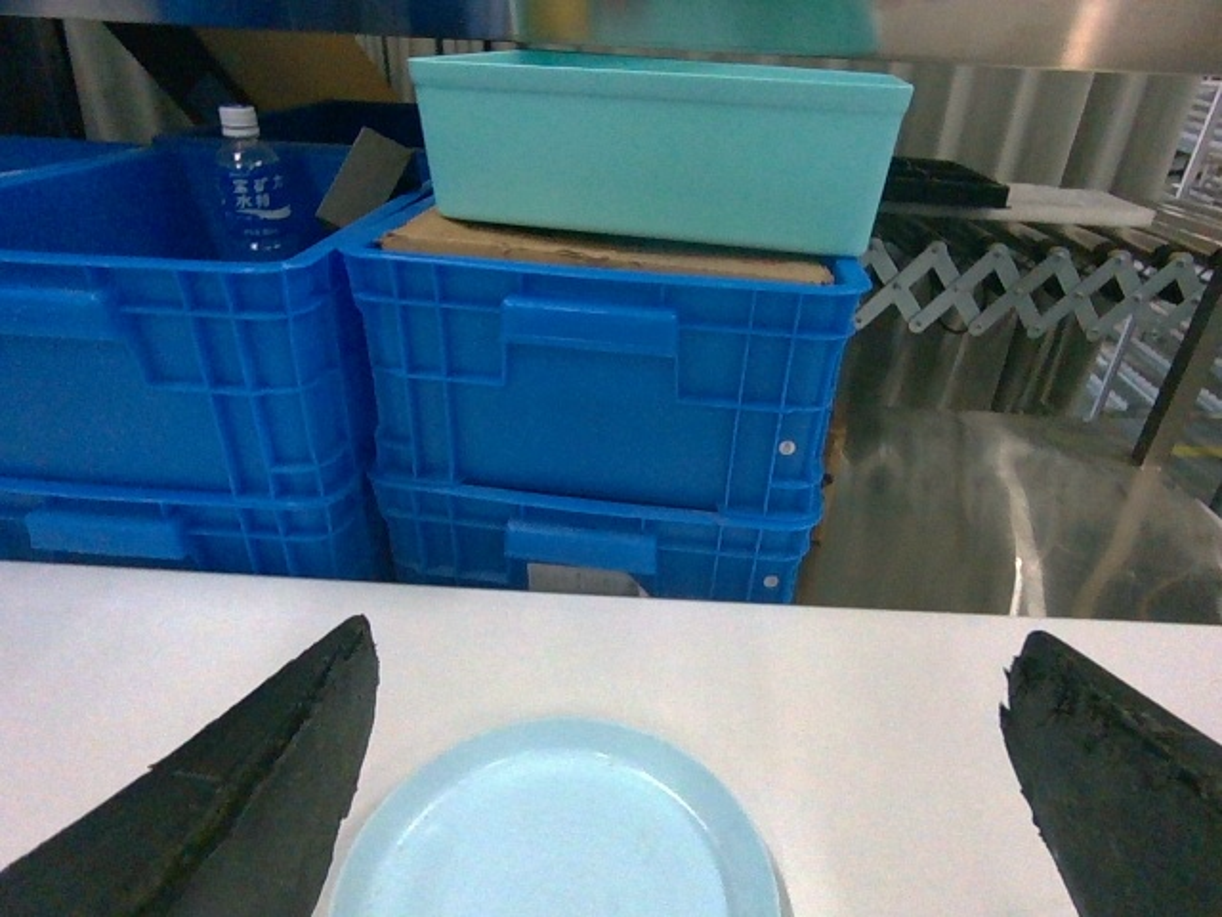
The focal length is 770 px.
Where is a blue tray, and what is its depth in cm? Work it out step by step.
Pixel: (556, 831)
Edges: (369, 817), (747, 817)
Span in the image = 747 - 369 = 378 px
True span ≈ 17.6 cm
Distance = focal length × true span / span in the image = 770 × 17.6 / 378 = 35.9 cm
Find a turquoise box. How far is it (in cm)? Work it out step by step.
Pixel: (659, 144)
Edges: (425, 135), (888, 167)
Span in the image = √((888 - 425)² + (167 - 135)²) = 464 px
True span ≈ 29.9 cm
Distance = focal length × true span / span in the image = 770 × 29.9 / 464 = 49.6 cm
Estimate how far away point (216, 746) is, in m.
0.074
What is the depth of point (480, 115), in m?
0.494
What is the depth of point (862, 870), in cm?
34.9
